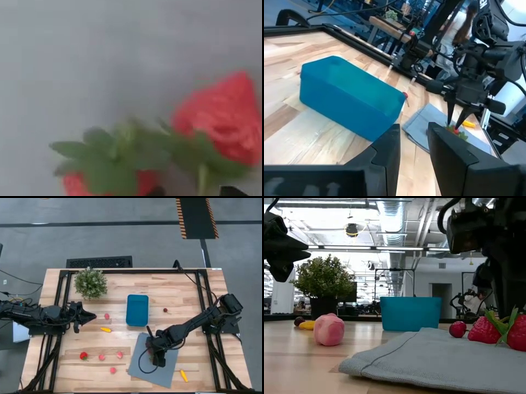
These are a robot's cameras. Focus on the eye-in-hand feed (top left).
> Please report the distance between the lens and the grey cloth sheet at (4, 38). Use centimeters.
about 16.2 centimeters
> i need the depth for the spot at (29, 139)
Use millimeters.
about 159 millimeters
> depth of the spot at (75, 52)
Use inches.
about 5.9 inches
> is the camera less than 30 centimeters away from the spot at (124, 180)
yes
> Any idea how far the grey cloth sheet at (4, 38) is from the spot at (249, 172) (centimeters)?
about 11.7 centimeters
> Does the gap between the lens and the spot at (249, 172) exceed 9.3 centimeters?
yes
